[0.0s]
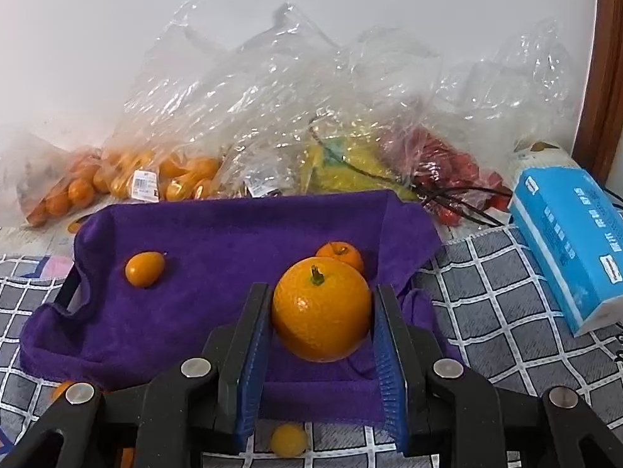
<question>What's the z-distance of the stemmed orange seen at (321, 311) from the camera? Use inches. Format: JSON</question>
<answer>{"answer_in": 3.9}</answer>
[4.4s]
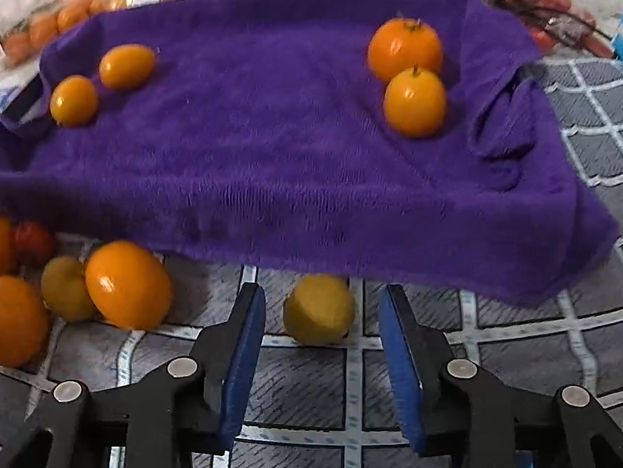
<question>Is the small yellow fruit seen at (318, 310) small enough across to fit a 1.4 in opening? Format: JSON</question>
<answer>{"answer": true}</answer>
